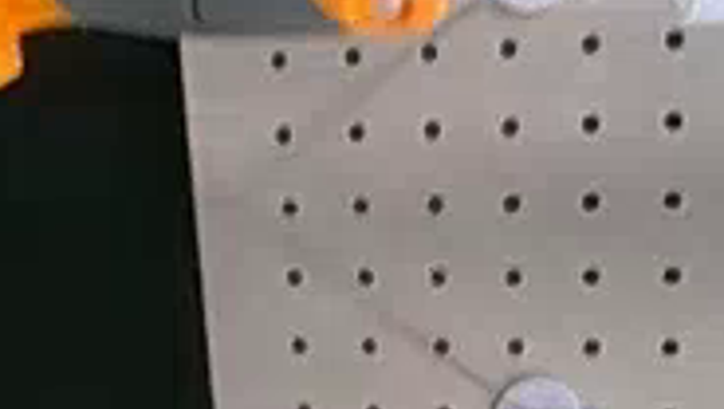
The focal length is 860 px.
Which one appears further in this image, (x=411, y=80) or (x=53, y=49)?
(x=53, y=49)

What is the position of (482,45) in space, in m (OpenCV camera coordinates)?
(0.044, -0.059, 0.314)

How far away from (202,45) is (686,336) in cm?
21.5

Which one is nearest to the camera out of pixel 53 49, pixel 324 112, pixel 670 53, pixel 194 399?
pixel 670 53

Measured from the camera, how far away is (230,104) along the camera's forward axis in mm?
332

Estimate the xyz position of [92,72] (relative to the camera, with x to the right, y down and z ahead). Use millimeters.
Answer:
(-114, -56, 356)

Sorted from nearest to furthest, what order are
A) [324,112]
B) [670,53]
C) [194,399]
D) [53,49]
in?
[670,53], [324,112], [53,49], [194,399]

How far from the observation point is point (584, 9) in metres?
0.307

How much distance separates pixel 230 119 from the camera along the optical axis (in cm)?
33.4

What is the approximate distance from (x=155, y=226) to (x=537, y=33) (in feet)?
0.581

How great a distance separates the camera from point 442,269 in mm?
336

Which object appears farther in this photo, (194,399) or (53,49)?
(194,399)

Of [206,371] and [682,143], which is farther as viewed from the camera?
[206,371]

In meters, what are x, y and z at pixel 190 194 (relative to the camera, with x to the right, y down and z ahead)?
(-0.073, -0.004, 0.361)

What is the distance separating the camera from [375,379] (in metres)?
0.350

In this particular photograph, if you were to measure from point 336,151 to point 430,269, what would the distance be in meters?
0.059

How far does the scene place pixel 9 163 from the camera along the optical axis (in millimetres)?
369

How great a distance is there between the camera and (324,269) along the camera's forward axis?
1.122 ft

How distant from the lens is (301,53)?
32.4cm

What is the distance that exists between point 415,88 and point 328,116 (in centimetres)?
3.5

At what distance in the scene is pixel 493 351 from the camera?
0.340m

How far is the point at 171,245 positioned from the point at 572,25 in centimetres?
18.7

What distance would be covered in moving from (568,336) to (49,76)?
0.785 ft
